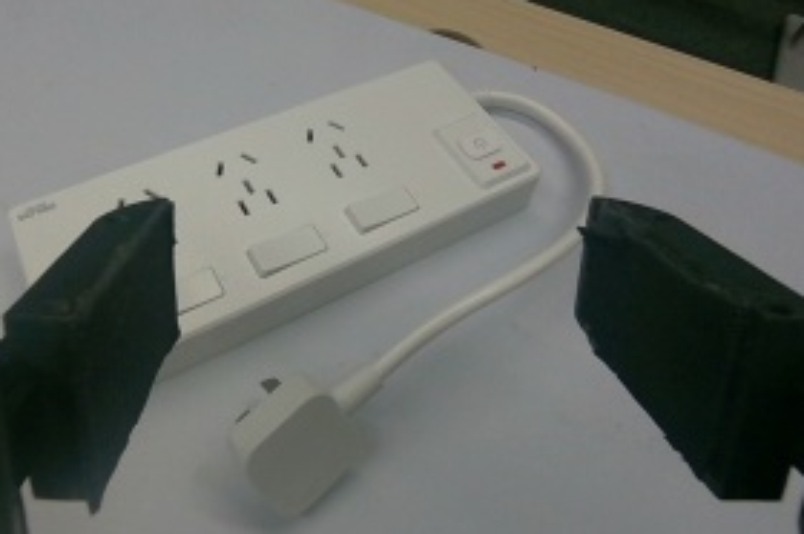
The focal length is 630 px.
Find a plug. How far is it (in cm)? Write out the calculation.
Location: (297, 440)
Endpoints: (252, 481), (333, 399)
Apparent size = sqrt((333 - 252)^2 + (481 - 399)^2) = 115 px
True size ≈ 3.4 cm
Distance from the camera = focal length * true size / apparent size = 630 * 3.4 / 115 = 18.6 cm
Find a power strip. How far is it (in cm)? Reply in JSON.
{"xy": [357, 179], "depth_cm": 26.9}
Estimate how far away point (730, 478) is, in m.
0.070
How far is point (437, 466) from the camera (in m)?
0.221
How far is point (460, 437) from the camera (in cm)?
22.8
